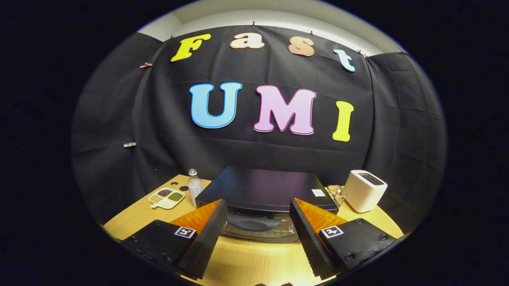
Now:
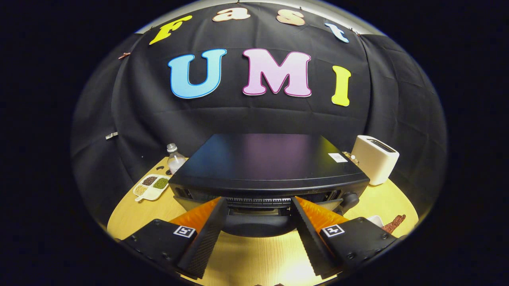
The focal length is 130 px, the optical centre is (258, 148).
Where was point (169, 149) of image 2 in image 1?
[190, 173]
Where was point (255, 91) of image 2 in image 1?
[264, 128]
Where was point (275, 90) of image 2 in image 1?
[281, 128]
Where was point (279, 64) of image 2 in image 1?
[287, 102]
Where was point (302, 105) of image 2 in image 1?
[305, 142]
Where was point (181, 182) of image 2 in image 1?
[204, 200]
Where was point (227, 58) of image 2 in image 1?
[242, 93]
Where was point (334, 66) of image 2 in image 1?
[337, 102]
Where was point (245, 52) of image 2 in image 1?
[257, 88]
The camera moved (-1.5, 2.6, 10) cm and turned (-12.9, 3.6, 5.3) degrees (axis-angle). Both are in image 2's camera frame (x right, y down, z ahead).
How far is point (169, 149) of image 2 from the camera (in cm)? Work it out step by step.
In image 1: (190, 173)
Lens distortion: too large to triangulate
Depth ≈ 26.9 cm
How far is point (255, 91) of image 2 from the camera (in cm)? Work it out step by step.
In image 1: (264, 128)
Lens distortion: too large to triangulate
Depth ≈ 58.5 cm
